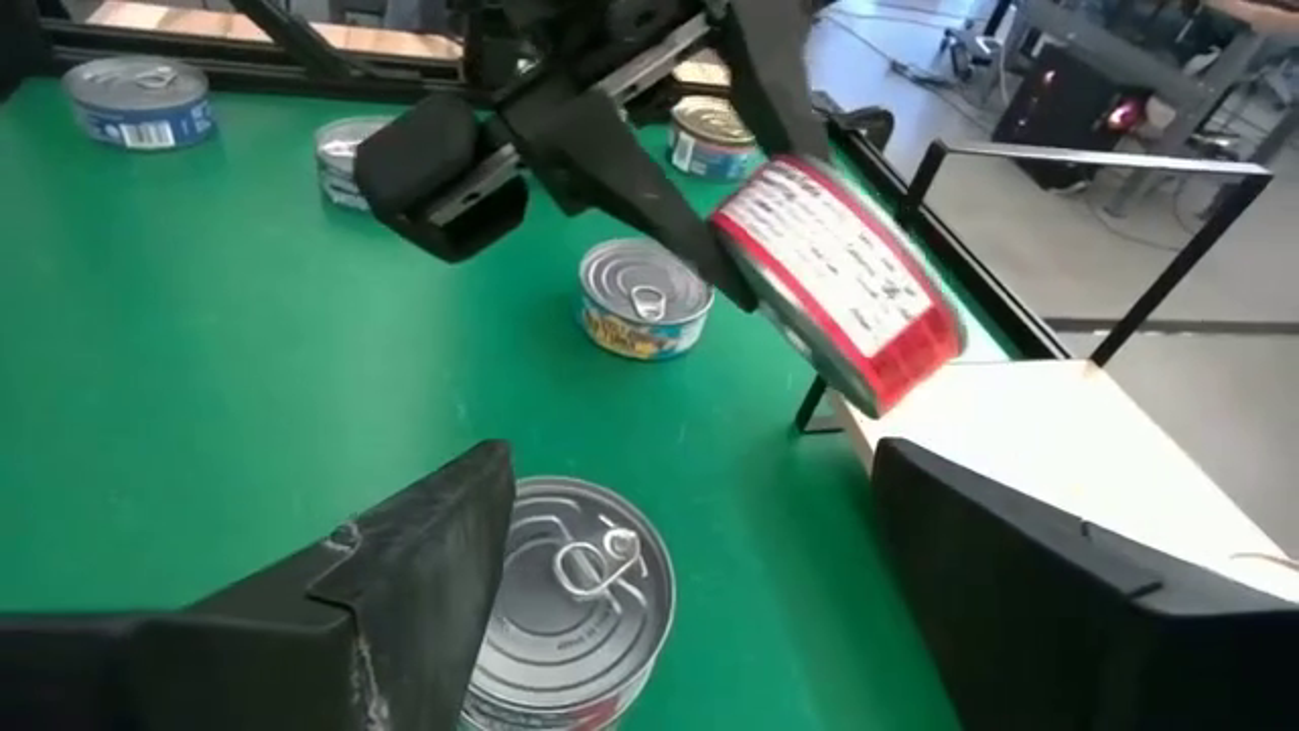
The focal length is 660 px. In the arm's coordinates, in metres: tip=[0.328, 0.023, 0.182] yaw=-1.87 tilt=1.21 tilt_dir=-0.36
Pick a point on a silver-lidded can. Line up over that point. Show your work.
Silver-lidded can: pixel (579, 589)
Going straight down, the gripper lands: below the image
Gap right in the image ≈ -0.011 m
Gap up in the image ≈ 0.048 m
Image right, in the arm's axes = (cos(yaw), sin(yaw)) = (cos(-1.87), sin(-1.87)) = (-0.295, -0.956)
Image up, in the arm's axes = (-sin(yaw), cos(yaw)) = (0.956, -0.295)
Move = gap right × image right + gap up × image up = -0.011 × (-0.295, -0.956) + 0.048 × (0.956, -0.295) = (0.049, -0.004) m
Target = tip + move = (0.328, 0.023) + (0.049, -0.004) = (0.377, 0.019) m
Length of the move = √(0.049² + (-0.004)²) = 0.049 m
Lined up to begin with (within 0.02 m)? 0.049 ≥ 0.02, so no
